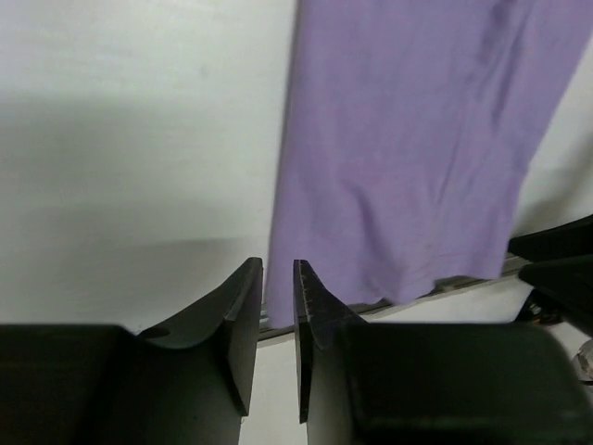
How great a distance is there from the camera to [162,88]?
142 millimetres

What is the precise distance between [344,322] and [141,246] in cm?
12.2

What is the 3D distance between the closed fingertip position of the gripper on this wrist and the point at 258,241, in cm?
5.4

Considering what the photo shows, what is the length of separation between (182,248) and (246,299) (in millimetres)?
92

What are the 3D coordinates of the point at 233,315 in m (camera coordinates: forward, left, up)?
(0.086, 0.013, -0.021)

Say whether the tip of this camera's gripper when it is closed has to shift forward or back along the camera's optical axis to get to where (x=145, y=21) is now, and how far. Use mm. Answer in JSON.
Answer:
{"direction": "back", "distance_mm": 21}

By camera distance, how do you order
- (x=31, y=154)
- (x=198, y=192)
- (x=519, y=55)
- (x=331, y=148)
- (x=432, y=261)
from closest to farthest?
1. (x=31, y=154)
2. (x=198, y=192)
3. (x=331, y=148)
4. (x=519, y=55)
5. (x=432, y=261)

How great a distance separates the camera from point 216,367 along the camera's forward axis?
6.1 centimetres

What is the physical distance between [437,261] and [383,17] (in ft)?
0.640

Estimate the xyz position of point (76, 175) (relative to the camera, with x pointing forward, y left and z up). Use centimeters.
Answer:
(14.3, 8.4, 2.0)

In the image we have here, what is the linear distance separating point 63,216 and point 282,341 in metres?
0.156

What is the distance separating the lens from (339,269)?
9.62 inches

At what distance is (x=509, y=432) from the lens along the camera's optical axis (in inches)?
1.10

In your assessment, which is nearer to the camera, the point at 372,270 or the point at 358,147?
the point at 358,147

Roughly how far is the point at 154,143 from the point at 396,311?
232 mm

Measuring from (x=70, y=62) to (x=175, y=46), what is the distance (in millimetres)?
37

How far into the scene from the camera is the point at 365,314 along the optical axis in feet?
0.919

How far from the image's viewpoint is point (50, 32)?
118 mm

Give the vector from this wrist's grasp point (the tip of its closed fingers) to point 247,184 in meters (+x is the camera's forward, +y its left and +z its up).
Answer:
(0.031, 0.015, 0.038)

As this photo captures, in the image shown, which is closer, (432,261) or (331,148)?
(331,148)

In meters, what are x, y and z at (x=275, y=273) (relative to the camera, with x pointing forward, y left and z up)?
(0.218, 0.008, -0.028)

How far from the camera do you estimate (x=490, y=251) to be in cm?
31.3

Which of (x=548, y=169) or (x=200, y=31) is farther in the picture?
(x=548, y=169)

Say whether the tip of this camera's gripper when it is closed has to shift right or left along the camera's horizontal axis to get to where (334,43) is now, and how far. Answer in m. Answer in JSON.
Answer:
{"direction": "right", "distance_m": 0.026}

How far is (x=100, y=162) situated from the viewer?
0.145 meters

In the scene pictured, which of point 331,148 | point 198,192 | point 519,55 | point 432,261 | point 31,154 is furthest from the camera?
point 432,261

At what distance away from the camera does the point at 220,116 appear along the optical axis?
158mm
